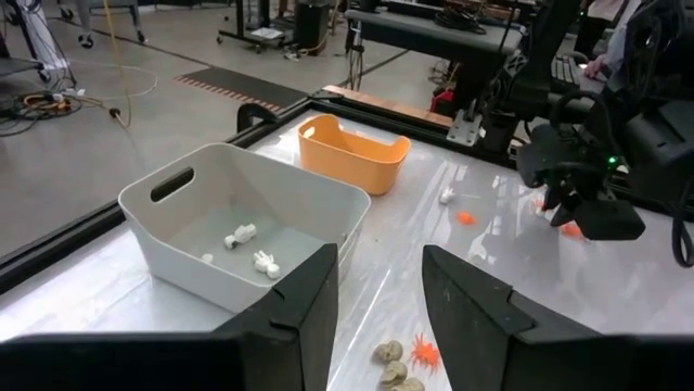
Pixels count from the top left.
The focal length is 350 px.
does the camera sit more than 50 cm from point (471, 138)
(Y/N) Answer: Y
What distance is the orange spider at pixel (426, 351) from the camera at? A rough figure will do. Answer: 30 cm
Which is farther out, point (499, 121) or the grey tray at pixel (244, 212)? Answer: point (499, 121)
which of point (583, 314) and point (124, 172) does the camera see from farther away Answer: point (124, 172)
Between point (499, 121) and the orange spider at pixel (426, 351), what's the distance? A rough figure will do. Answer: 45 cm
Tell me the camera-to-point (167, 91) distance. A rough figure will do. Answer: 284 cm
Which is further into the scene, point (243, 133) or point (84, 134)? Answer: point (84, 134)
